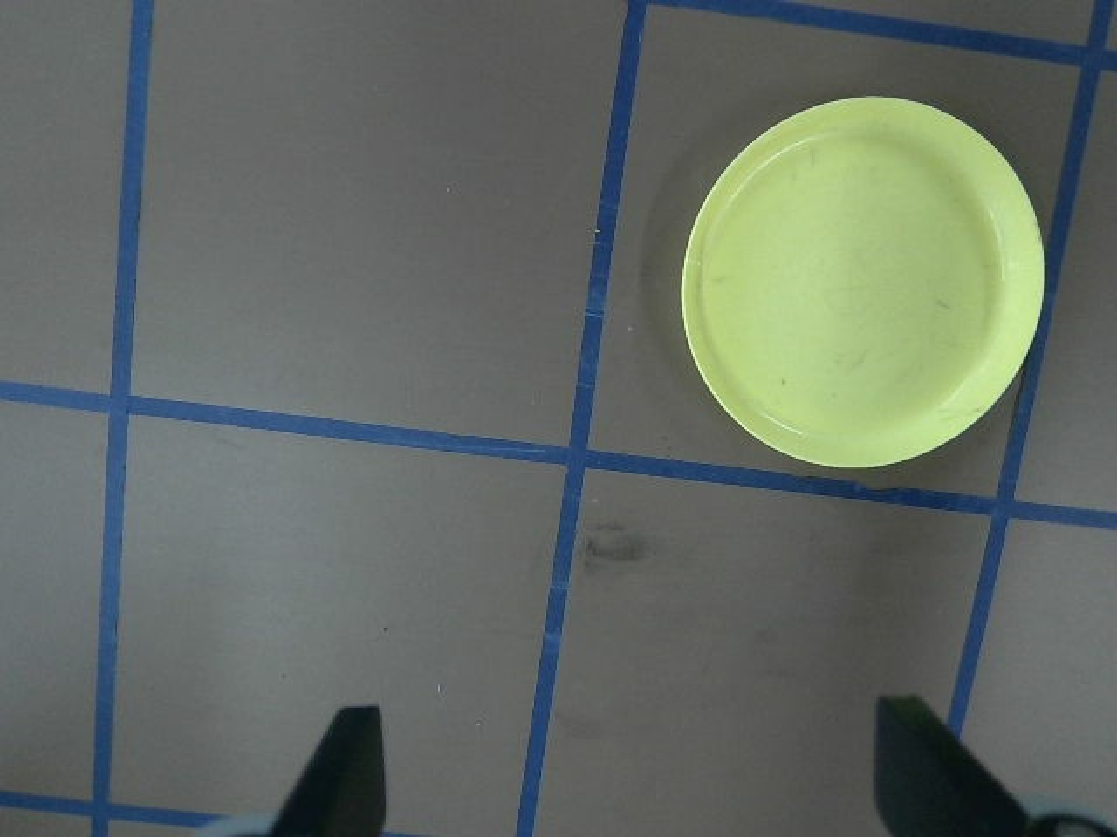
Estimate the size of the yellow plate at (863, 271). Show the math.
True size ~ 18.8 cm
Edge pixels: (863, 98), (863, 464)
Apparent size = 464 - 98 = 366 px
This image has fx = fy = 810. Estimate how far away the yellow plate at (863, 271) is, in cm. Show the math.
Distance from the camera = focal length * true size / apparent size = 810 * 18.8 / 366 = 41.6 cm
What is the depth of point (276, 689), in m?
0.460
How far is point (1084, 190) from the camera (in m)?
0.425
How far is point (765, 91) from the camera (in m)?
0.414
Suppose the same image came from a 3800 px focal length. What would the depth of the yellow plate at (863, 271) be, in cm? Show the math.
Distance from the camera = focal length * true size / apparent size = 3800 * 18.8 / 366 = 195.2 cm
